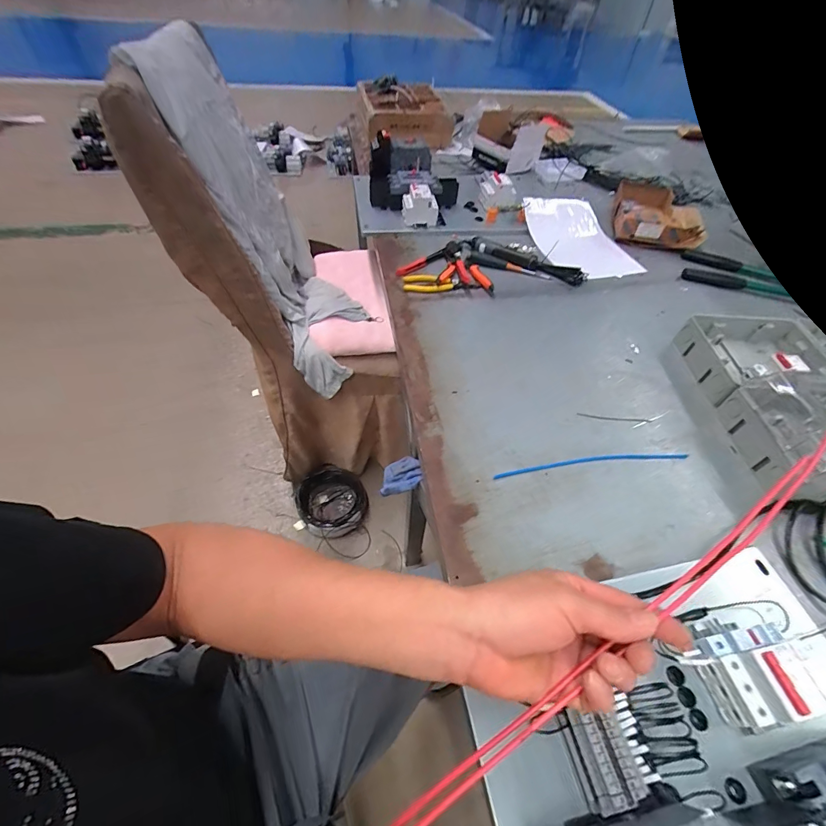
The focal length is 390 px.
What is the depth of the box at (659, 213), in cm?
103.2
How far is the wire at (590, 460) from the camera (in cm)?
57.4
